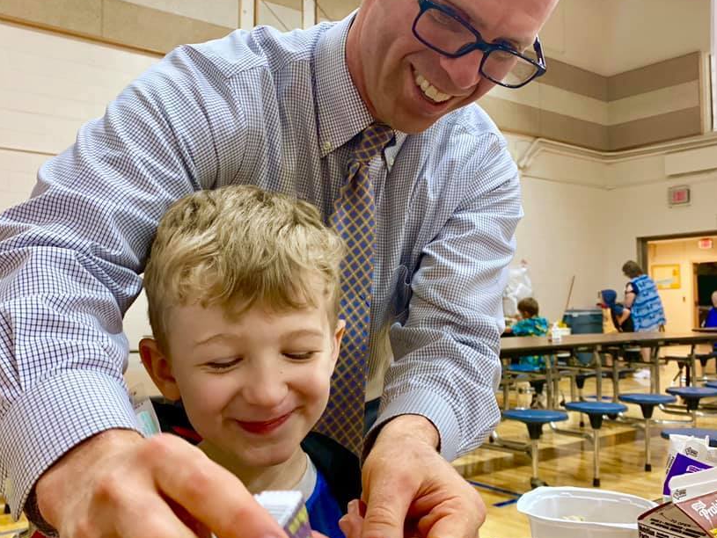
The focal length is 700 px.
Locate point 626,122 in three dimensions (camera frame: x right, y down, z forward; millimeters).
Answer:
(4585, -2502, 11984)

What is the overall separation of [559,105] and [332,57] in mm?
11086

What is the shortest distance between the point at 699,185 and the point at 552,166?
2353 mm

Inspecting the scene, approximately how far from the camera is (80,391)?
57 centimetres

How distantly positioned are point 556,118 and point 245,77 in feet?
36.3

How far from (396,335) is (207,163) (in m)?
0.40

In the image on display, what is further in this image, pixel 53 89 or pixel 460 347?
pixel 53 89

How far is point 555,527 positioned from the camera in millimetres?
697

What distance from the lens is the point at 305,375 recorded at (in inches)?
31.1

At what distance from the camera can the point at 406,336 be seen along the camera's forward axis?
108cm

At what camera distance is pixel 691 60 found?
11.1 meters

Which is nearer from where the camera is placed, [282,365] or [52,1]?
[282,365]

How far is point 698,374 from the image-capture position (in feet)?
32.1

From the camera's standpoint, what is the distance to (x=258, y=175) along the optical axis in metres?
1.01

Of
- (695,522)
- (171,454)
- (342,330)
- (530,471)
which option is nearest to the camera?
(171,454)

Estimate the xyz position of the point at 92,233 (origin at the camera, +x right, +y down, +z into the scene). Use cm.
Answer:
(-28, -4, 75)

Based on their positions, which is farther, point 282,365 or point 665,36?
point 665,36

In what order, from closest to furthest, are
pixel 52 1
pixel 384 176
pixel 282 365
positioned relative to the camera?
pixel 282 365, pixel 384 176, pixel 52 1

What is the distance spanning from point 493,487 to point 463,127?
3496 mm

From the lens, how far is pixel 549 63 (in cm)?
1124

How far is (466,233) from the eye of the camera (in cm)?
113

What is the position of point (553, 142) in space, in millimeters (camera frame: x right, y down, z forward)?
(3150, -2035, 11316)

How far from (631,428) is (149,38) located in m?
6.07
